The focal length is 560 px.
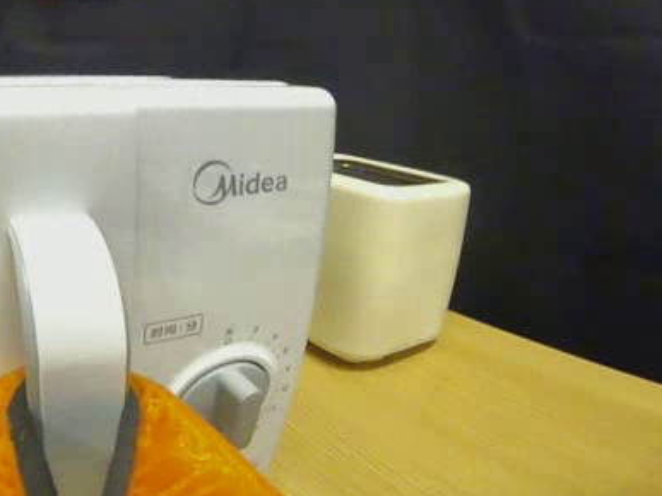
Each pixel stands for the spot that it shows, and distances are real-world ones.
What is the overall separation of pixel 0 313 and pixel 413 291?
36.9 cm

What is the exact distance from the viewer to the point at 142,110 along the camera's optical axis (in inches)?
4.95

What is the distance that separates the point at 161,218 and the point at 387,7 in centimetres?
85.7

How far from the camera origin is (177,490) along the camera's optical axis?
0.095 meters

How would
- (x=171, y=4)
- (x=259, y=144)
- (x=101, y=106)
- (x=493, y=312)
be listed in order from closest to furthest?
(x=101, y=106) < (x=259, y=144) < (x=171, y=4) < (x=493, y=312)

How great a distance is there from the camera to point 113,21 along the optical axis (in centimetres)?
60.2

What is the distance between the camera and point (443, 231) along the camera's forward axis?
1.446 ft

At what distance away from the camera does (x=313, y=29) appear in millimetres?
813

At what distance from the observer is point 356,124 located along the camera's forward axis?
35.45 inches

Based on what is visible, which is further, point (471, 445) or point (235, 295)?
point (471, 445)

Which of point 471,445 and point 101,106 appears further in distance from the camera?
point 471,445

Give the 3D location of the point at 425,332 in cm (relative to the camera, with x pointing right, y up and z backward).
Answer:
(9.0, -8.6, -49.1)

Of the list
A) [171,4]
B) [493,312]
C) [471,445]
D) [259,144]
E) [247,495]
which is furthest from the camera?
[493,312]

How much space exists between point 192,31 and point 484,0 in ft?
1.466

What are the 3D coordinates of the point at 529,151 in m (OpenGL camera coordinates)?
(0.312, 0.138, -0.789)

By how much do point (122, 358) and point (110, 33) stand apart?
63.9 cm

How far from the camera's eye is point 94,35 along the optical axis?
0.591 metres

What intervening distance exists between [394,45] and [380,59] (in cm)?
3.6

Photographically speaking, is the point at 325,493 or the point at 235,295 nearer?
the point at 235,295

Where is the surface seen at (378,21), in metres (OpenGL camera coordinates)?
(0.110, 0.415, -0.872)

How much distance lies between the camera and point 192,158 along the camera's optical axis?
14.0 cm

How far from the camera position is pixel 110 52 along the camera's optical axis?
61.3 centimetres

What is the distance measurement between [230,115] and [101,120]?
3.8 cm
